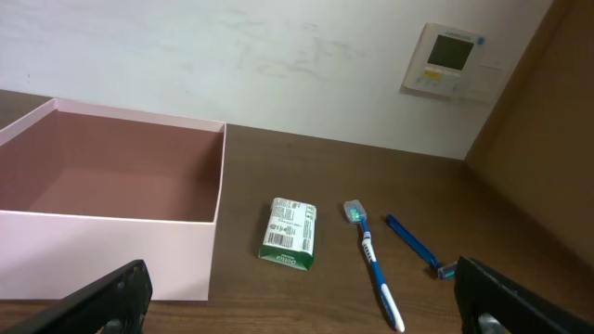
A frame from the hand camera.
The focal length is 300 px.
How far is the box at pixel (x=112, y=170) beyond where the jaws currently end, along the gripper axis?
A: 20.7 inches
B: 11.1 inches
B: 11.1 inches
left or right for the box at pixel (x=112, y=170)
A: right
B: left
B: left
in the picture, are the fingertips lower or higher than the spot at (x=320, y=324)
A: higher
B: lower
A: higher
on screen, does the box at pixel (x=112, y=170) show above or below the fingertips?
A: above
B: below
A: above
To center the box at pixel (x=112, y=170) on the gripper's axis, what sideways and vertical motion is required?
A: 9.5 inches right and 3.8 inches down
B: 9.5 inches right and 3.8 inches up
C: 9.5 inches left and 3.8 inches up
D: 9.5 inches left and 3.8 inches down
D: 9.5 inches left and 3.8 inches down
